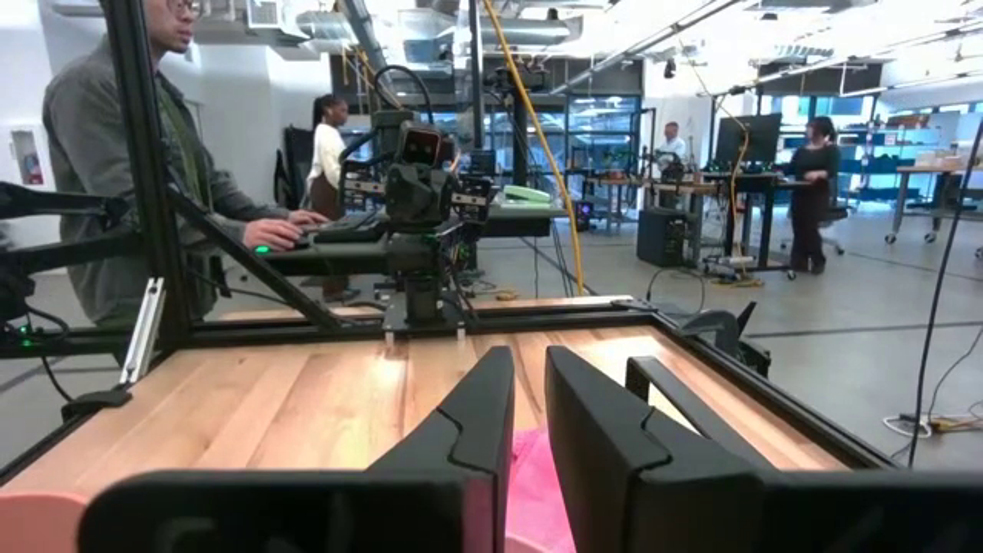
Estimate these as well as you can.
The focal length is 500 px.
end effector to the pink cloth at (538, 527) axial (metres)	0.18
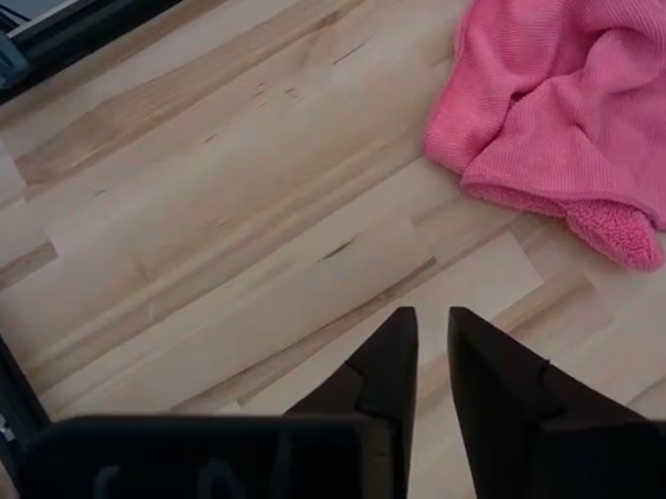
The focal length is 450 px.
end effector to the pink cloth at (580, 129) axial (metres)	0.19
